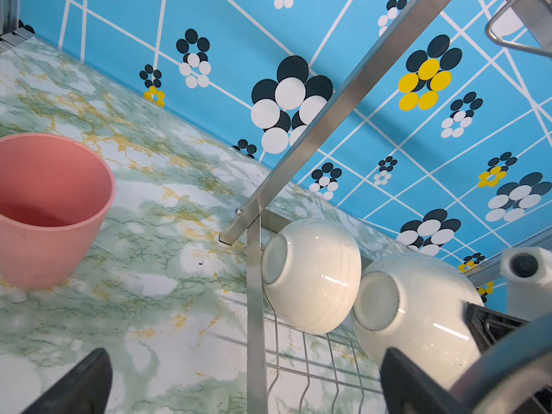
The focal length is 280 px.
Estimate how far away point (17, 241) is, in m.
0.17
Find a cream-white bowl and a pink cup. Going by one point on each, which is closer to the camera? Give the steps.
Cream-white bowl: pixel (311, 265), depth: about 27.6 cm
Pink cup: pixel (41, 183), depth: about 22.3 cm
Depths: 22.3 < 27.6
Closer: pink cup
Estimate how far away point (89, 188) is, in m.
0.23
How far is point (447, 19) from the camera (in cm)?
44.9
